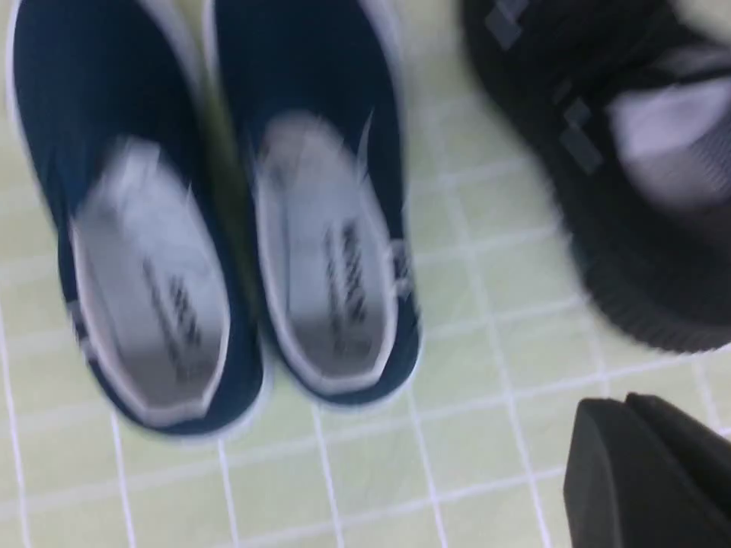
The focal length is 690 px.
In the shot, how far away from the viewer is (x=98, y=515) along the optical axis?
324 mm

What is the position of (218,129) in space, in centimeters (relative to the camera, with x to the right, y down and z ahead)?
(-8.1, -8.0, 37.9)

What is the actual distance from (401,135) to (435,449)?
167 millimetres

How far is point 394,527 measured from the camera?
12.95 inches

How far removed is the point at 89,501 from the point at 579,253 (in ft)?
0.879

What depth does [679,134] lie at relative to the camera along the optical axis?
0.301 meters

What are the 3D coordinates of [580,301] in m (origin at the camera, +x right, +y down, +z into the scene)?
(0.113, 0.015, 0.362)

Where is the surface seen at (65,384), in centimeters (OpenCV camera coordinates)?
(-14.8, 5.5, 33.8)

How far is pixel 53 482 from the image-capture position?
326mm

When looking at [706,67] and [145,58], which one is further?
[145,58]

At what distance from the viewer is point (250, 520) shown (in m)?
0.326

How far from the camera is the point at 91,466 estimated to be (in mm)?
329

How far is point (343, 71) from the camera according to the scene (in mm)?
345

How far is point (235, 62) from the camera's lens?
13.31 inches

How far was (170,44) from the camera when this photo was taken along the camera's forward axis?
1.199 ft

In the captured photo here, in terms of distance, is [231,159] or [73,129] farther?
[231,159]

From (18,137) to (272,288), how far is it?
17.8 centimetres

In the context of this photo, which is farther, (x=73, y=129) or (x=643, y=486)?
(x=73, y=129)

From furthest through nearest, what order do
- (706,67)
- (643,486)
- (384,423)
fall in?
(384,423), (706,67), (643,486)

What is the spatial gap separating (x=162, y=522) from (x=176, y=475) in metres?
0.022

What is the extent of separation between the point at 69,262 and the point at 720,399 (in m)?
0.322

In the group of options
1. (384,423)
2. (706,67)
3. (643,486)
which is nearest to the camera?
(643,486)

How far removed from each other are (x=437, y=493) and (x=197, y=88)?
24.8cm
